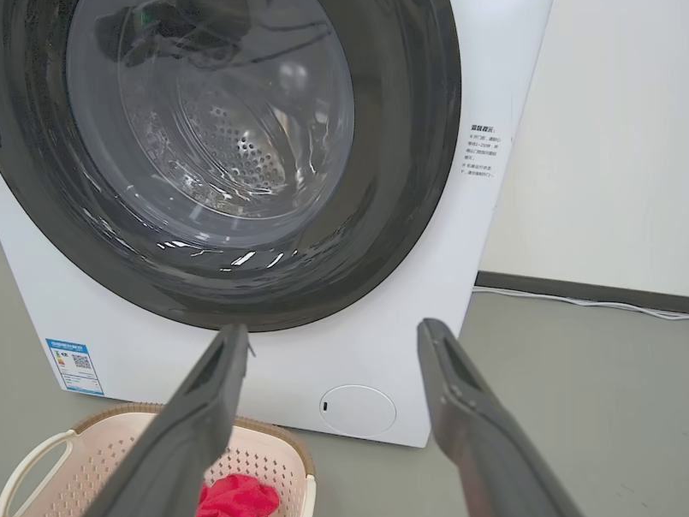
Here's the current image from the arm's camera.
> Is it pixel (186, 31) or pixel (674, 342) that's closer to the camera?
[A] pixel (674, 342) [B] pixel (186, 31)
B
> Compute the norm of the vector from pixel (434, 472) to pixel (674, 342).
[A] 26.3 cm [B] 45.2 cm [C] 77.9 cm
C
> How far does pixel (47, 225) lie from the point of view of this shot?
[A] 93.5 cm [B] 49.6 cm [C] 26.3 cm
B
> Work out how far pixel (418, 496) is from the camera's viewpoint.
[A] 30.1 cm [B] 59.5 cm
B
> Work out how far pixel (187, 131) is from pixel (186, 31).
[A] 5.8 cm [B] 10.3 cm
B
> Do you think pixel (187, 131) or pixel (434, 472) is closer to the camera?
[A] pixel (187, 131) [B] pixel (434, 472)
A
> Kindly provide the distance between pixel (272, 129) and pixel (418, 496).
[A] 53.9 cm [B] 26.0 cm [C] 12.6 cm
A
